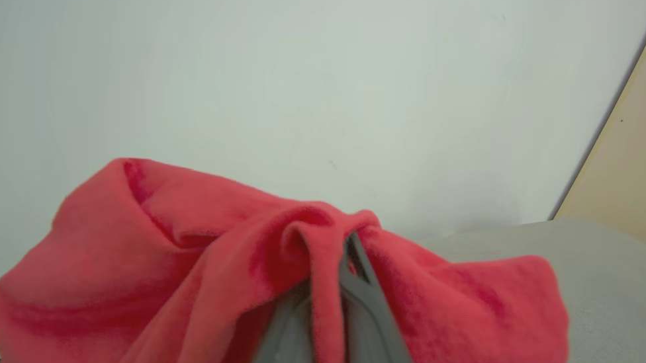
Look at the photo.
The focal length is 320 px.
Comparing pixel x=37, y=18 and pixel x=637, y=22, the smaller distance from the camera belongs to pixel x=37, y=18.
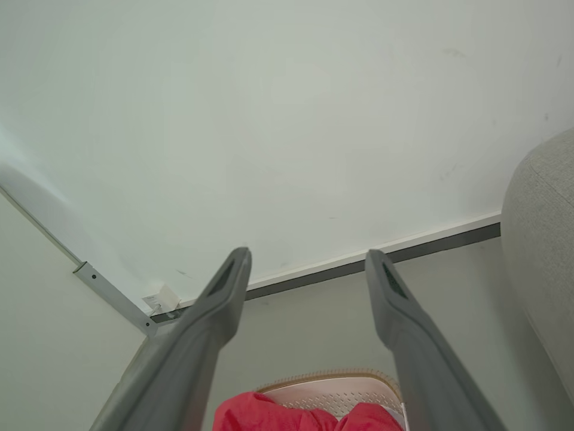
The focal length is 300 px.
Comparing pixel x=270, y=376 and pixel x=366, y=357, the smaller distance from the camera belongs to pixel x=366, y=357.
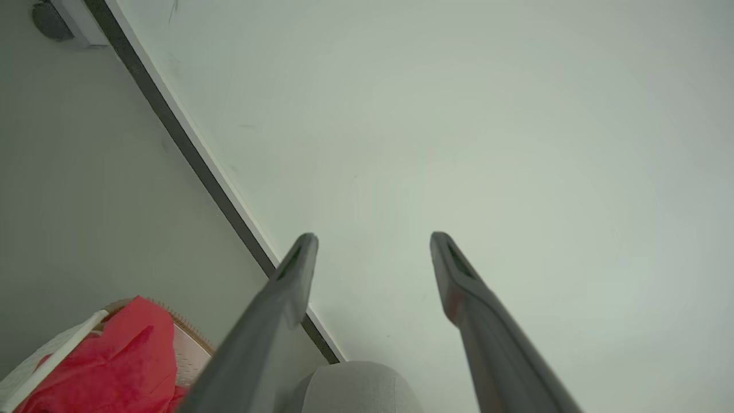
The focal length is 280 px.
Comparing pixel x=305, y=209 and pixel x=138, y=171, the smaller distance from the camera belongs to pixel x=138, y=171.
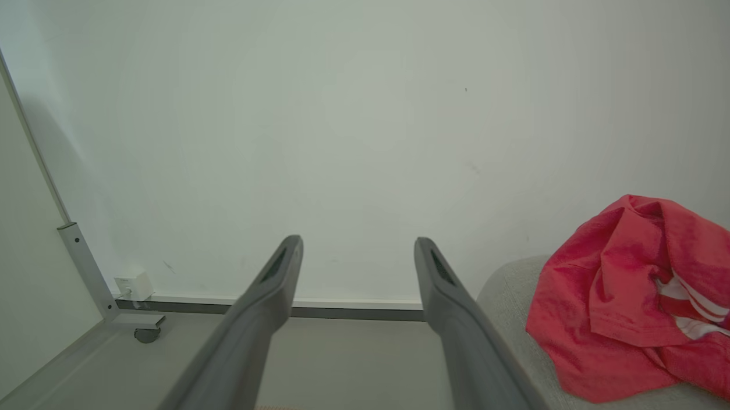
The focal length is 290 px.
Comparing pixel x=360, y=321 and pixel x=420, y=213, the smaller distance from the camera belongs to pixel x=420, y=213.
